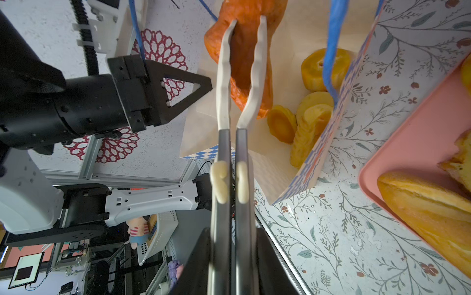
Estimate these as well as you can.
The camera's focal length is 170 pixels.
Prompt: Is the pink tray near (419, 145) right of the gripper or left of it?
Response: right

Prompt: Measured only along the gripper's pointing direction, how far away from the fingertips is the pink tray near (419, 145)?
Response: around 6.8 in

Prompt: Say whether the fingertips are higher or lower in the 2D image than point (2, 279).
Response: higher

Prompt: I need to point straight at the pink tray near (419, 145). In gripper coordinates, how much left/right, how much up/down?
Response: 12.0 in right, 1.4 in down

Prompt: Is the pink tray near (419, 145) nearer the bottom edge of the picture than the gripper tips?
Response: no

